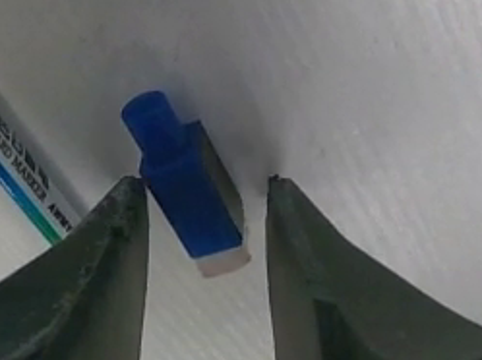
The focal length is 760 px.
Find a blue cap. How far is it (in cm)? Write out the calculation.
Position in the image: (186, 177)
Endpoints: (155, 199), (221, 163)
Size in pixels = √((221 − 155)² + (199 − 163)²) = 75 px
Actual size ≈ 1.4 cm
Distance from the camera = focal length × actual size / size in pixels = 760 × 1.4 / 75 = 14.2 cm
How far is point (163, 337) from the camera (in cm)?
17.8
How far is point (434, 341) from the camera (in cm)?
7.2
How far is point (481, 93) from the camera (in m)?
0.14
